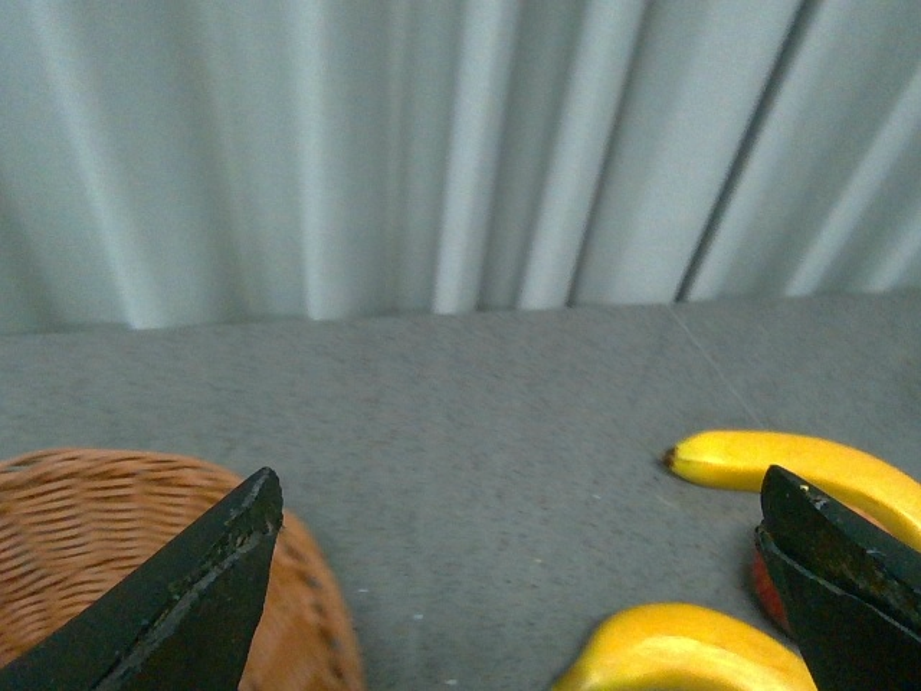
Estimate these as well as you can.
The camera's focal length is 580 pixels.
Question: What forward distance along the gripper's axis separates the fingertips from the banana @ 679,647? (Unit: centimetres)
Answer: 8.9

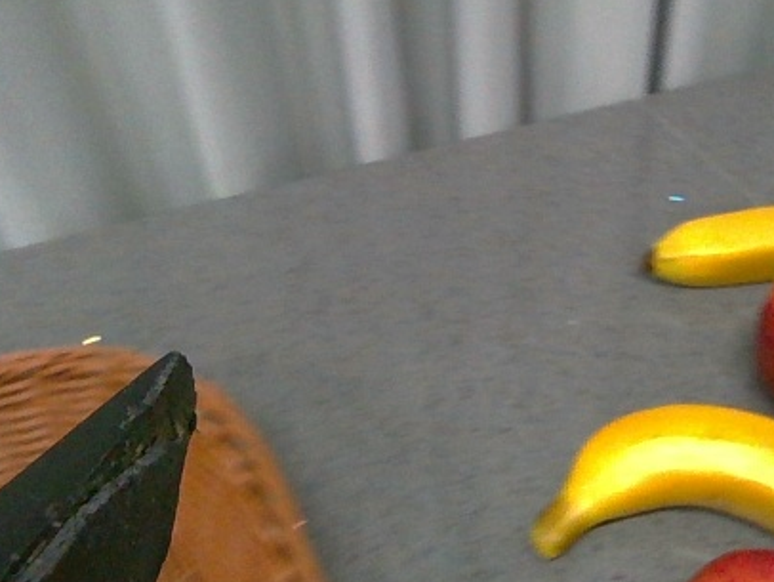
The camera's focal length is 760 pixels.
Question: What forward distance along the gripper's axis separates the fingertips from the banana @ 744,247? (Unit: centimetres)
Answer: 26.9

